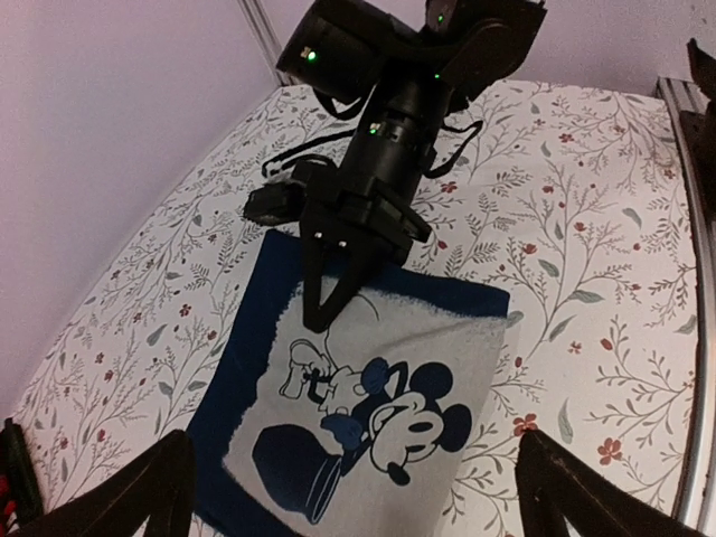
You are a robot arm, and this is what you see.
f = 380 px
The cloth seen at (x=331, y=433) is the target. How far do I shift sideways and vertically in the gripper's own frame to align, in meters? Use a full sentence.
Aligning the claw with the cloth seen at (x=331, y=433) in the gripper's frame takes 0.017 m left and 0.132 m down.
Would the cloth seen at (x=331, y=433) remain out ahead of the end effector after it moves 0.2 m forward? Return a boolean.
False
